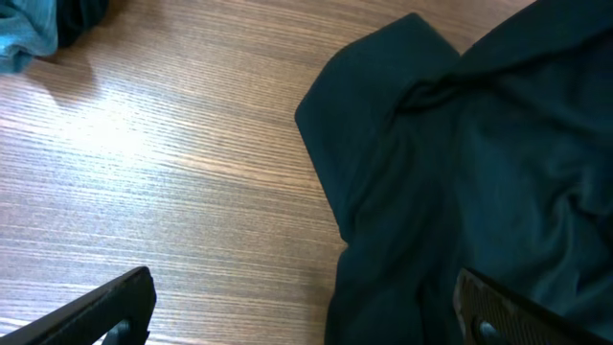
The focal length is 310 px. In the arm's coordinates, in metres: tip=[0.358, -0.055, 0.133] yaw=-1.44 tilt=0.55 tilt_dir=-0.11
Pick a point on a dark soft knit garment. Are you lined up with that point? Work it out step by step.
Dark soft knit garment: at (458, 143)
Going straight down, the gripper lands at: (277, 231)
Gap right in the image ≈ 0.150 m
Gap up in the image ≈ 0.074 m
Image right, in the arm's axes = (cos(yaw), sin(yaw)) = (cos(-1.44), sin(-1.44)) = (0.130, -0.991)
Image up, in the arm's axes = (-sin(yaw), cos(yaw)) = (0.991, 0.130)
Move = gap right × image right + gap up × image up = 0.150 × (0.130, -0.991) + 0.074 × (0.991, 0.130) = (0.093, -0.139) m
Target = tip + move = (0.358, -0.055) + (0.093, -0.139) = (0.451, -0.194) m
Length of the move = √(0.093² + (-0.139)²) = 0.167 m
Lined up (within 0.02 m)? 0.167 ≥ 0.02, so no
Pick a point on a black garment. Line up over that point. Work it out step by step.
Black garment: at (71, 20)
Going straight down, the gripper lands at: (277, 231)
Gap right in the image ≈ -0.141 m
Gap up in the image ≈ 0.142 m
Image right, in the arm's axes = (cos(yaw), sin(yaw)) = (cos(-1.44), sin(-1.44)) = (0.130, -0.991)
Image up, in the arm's axes = (-sin(yaw), cos(yaw)) = (0.991, 0.130)
Move = gap right × image right + gap up × image up = -0.141 × (0.130, -0.991) + 0.142 × (0.991, 0.130) = (0.122, 0.158) m
Target = tip + move = (0.358, -0.055) + (0.122, 0.158) = (0.480, 0.103) m
Length of the move = √(0.122² + 0.158²) = 0.200 m
Lined up already (within 0.02 m)? 0.200 ≥ 0.02, so no
